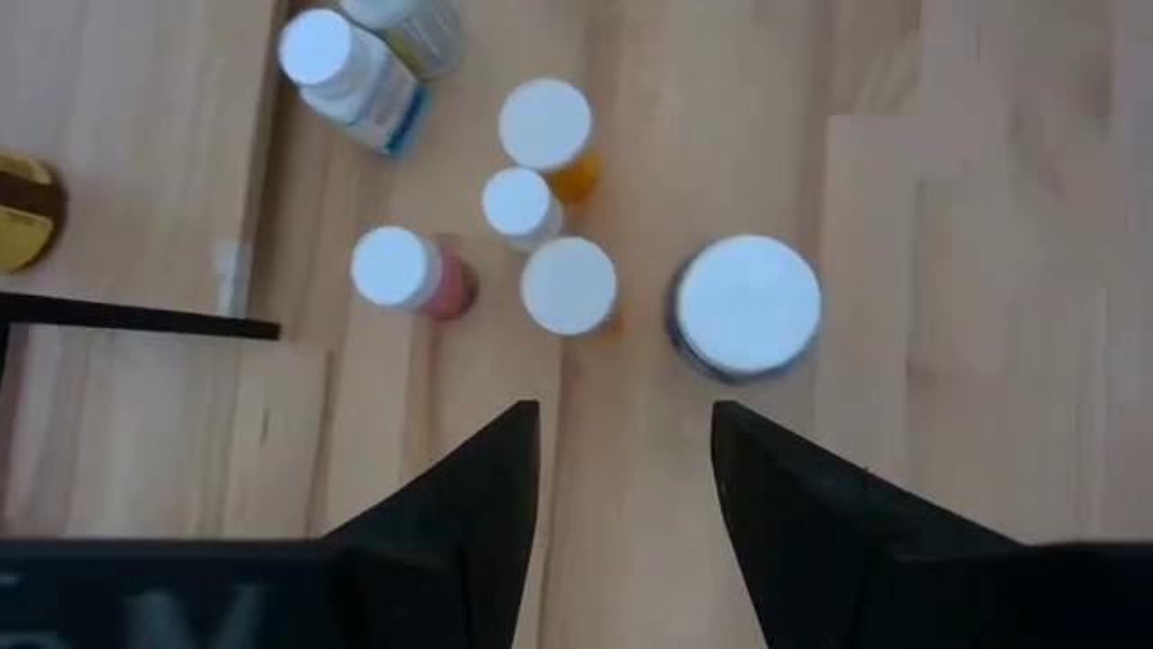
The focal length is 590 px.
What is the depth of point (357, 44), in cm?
28.7
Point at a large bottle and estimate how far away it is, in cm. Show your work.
Pixel: (746, 309)
Edge pixels: (744, 235), (744, 379)
Size in pixels = 379 - 235 = 144 px
True size: about 5.2 cm
Depth = focal length * true size / size in pixels = 590 * 5.2 / 144 = 21.3 cm
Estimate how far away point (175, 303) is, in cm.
31.9
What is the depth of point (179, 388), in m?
0.355
